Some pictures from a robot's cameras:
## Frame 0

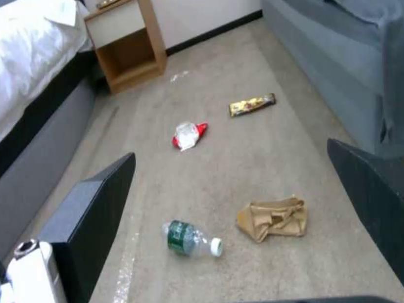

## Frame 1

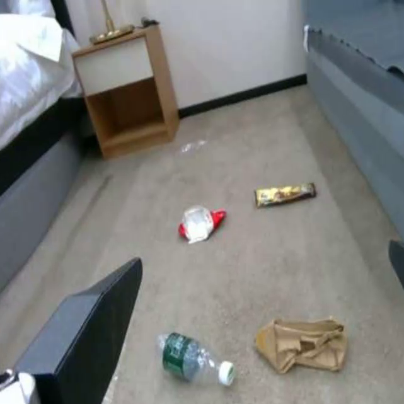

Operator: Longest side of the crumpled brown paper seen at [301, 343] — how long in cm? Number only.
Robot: 17.8
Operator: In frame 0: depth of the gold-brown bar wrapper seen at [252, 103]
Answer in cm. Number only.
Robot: 105.2
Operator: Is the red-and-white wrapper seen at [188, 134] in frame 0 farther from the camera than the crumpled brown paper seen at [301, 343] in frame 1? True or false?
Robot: True.
